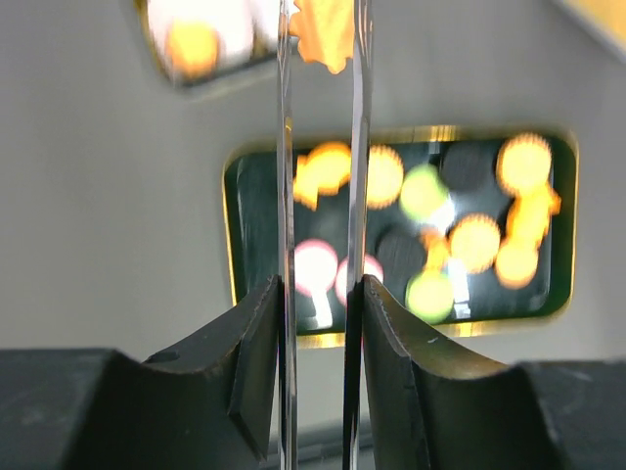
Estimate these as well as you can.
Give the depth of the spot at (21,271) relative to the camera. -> 14.0 in
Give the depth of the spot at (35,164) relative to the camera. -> 13.4 in
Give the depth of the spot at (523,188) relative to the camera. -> 13.6 in
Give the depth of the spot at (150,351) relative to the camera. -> 14.7 in
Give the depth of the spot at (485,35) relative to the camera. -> 13.4 in
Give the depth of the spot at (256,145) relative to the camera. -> 13.7 in
